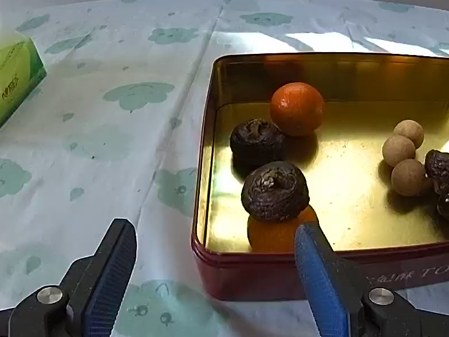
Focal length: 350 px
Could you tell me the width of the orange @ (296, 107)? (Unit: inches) about 1.6 in
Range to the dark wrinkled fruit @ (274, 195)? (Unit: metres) about 0.165 m
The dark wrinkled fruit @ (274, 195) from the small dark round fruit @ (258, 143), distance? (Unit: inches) about 2.9 in
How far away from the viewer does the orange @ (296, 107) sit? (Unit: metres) about 0.246 m
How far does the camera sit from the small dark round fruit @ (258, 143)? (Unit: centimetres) about 23.6 cm
